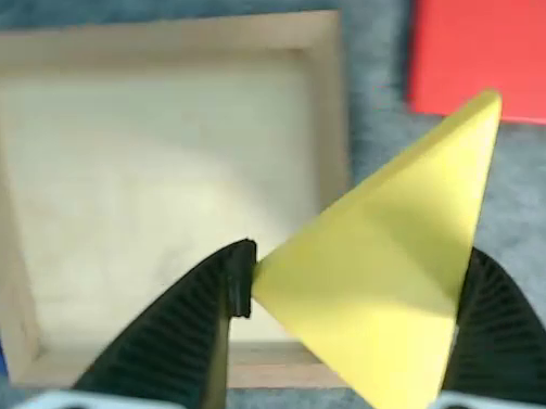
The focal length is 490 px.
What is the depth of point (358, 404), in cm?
17.5
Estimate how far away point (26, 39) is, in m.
0.14
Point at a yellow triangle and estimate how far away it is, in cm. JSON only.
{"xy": [364, 285], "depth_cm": 10.8}
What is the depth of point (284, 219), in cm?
15.7
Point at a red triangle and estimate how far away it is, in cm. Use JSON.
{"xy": [494, 28], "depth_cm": 13.8}
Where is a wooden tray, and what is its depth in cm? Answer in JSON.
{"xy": [125, 150], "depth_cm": 15.6}
